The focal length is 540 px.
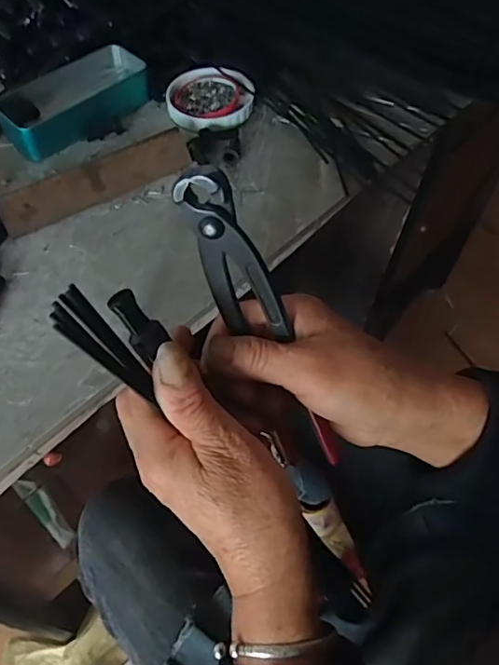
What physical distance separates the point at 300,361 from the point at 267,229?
226 millimetres

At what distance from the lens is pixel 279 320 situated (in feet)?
0.934

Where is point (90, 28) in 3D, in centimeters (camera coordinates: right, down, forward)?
(-17.6, -33.1, 58.0)

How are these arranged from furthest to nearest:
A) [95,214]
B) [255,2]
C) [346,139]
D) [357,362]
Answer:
[255,2] → [346,139] → [95,214] → [357,362]

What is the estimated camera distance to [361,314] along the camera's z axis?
1.173 metres

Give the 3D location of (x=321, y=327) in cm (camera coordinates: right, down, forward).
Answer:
(3.6, -0.3, 28.8)

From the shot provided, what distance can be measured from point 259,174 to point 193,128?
93 mm

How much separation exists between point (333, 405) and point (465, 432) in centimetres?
7.7

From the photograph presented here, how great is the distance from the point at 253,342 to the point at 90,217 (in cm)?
26.4

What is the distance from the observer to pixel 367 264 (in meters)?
1.089

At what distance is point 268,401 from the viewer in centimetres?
29.9

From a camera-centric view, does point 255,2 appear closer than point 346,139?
No

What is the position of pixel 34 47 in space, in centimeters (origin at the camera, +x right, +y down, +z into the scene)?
(-24.3, -32.0, 59.2)

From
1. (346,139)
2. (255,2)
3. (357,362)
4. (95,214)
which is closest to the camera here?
(357,362)

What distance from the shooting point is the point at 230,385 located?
0.954 feet

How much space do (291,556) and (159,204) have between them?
1.124 ft

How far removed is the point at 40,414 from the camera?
1.213 feet

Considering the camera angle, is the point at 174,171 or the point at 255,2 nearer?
the point at 174,171

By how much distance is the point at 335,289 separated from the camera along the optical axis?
1168 mm

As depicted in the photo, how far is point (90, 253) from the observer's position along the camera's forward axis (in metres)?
0.452

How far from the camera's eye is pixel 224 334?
0.959 ft

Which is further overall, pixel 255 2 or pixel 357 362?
pixel 255 2

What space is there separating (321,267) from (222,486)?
3.039 ft
